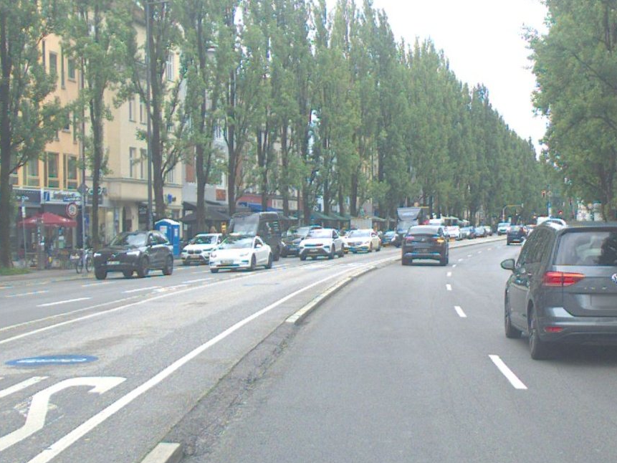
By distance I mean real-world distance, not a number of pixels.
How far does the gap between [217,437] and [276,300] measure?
14.6m

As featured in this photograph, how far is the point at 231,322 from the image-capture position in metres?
17.5

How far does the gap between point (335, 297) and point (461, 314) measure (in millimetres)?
5307

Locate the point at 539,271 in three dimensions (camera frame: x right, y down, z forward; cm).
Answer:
(265, 44, 1312)

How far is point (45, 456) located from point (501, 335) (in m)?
10.6

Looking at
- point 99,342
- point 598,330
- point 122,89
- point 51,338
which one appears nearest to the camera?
point 598,330

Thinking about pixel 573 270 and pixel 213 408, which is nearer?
pixel 213 408

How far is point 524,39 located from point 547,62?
139cm

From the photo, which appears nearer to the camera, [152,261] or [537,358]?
[537,358]

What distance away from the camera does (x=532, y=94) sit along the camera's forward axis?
56371 millimetres

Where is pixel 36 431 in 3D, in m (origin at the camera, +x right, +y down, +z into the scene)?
(-1.93, 1.36, 8.37)

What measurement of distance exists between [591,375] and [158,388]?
485 centimetres

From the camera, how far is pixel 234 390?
1076 centimetres

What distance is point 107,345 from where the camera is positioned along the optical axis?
14455mm

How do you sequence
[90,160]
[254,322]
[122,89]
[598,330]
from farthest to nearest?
[122,89] → [90,160] → [254,322] → [598,330]

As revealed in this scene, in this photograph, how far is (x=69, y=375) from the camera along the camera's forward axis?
11.6 metres

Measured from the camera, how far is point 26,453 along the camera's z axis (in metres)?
7.56

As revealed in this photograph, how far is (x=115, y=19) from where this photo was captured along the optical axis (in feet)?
232

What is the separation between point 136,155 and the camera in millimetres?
79566

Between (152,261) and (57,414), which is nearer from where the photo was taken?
(57,414)

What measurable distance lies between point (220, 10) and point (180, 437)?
7277cm

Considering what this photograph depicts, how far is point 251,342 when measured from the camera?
14622 mm

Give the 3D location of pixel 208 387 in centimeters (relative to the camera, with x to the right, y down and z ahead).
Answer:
(-91, 135, 1062)
